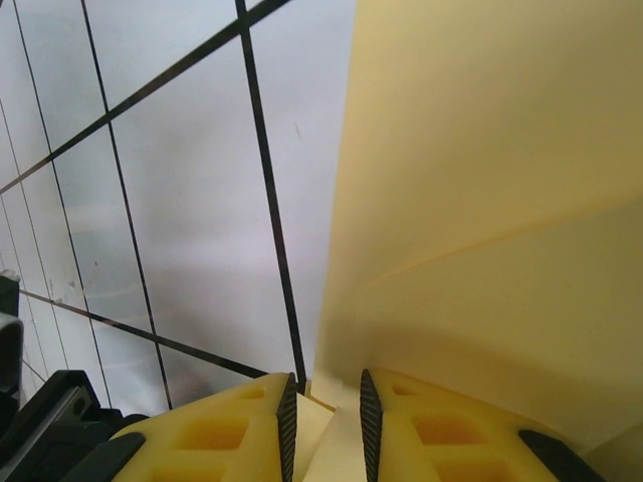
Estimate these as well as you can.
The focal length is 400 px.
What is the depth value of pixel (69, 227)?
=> about 242 mm
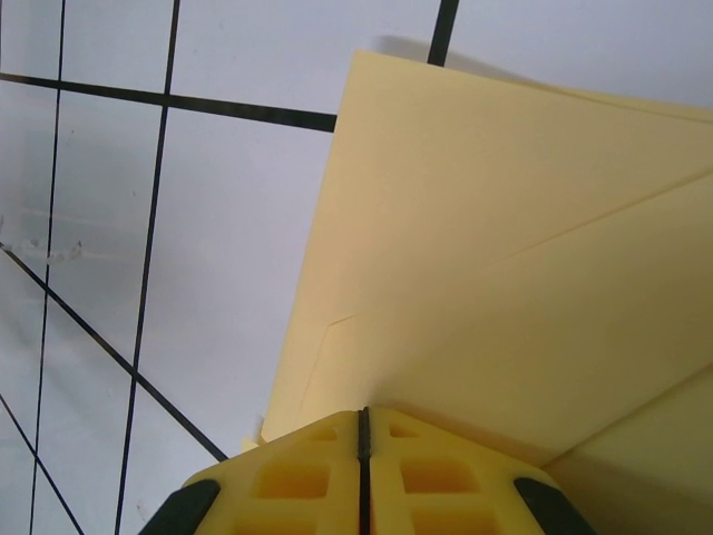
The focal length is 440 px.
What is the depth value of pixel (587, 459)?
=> about 68 mm
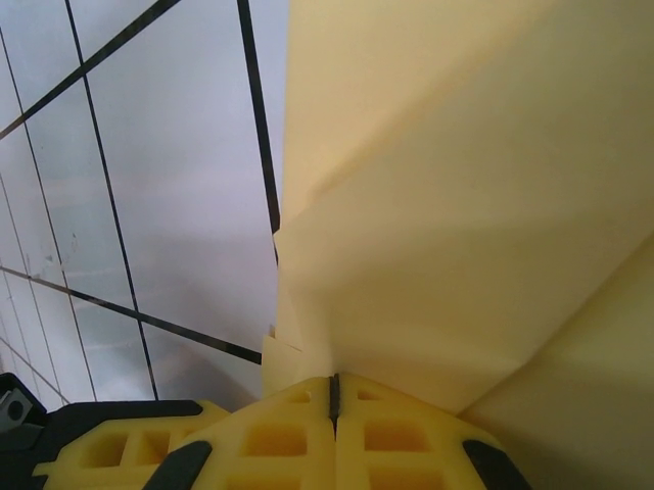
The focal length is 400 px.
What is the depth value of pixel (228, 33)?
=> about 94 mm
